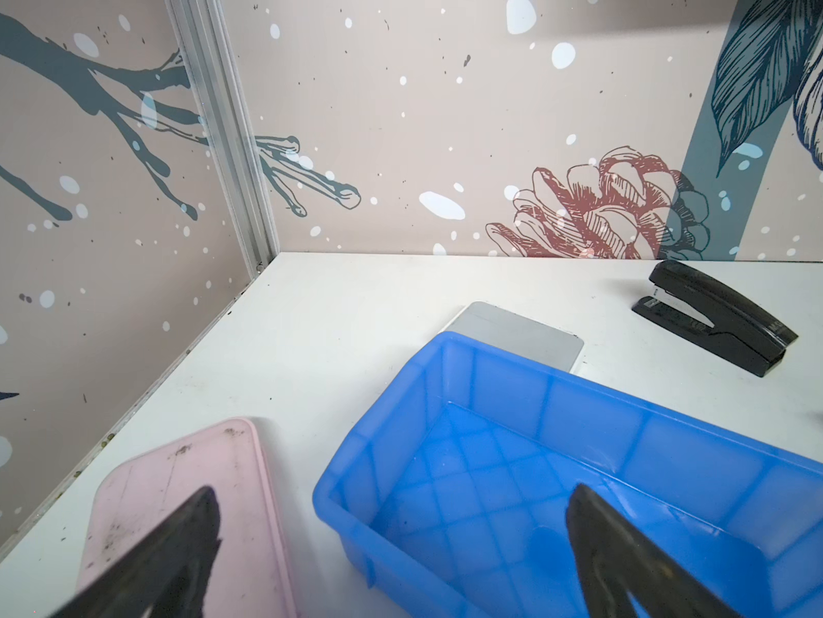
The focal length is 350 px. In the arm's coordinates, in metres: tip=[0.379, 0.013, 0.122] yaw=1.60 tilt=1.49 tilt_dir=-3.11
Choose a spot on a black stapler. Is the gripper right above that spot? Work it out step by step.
Black stapler: pixel (743, 336)
Spot straight below the gripper: (397, 592)
Gap right in the picture ≈ 0.270 m
Gap up in the picture ≈ 0.159 m
Picture right, in the arm's axes = (cos(yaw), sin(yaw)) = (cos(1.60), sin(1.60)) = (-0.029, 1.000)
Picture up, in the arm's axes = (-sin(yaw), cos(yaw)) = (-1.000, -0.029)
Move = gap right × picture right + gap up × picture up = 0.270 × (-0.029, 1.000) + 0.159 × (-1.000, -0.029) = (-0.167, 0.265) m
Target = tip + move = (0.379, 0.013) + (-0.167, 0.265) = (0.212, 0.278) m
Length of the move = √((-0.167)² + 0.265²) = 0.313 m
Lined up (within 0.02 m)? 0.313 ≥ 0.02, so no
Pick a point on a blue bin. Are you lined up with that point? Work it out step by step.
Blue bin: pixel (459, 466)
Spot straight below the gripper: (397, 592)
Gap right in the picture ≈ 0.038 m
Gap up in the picture ≈ 0.080 m
Picture right, in the arm's axes = (cos(yaw), sin(yaw)) = (cos(1.60), sin(1.60)) = (-0.029, 1.000)
Picture up, in the arm's axes = (-sin(yaw), cos(yaw)) = (-1.000, -0.029)
Move = gap right × picture right + gap up × picture up = 0.038 × (-0.029, 1.000) + 0.080 × (-1.000, -0.029) = (-0.081, 0.036) m
Target = tip + move = (0.379, 0.013) + (-0.081, 0.036) = (0.298, 0.049) m
Length of the move = √((-0.081)² + 0.036²) = 0.089 m
Lined up (within 0.02 m)? 0.089 ≥ 0.02, so no
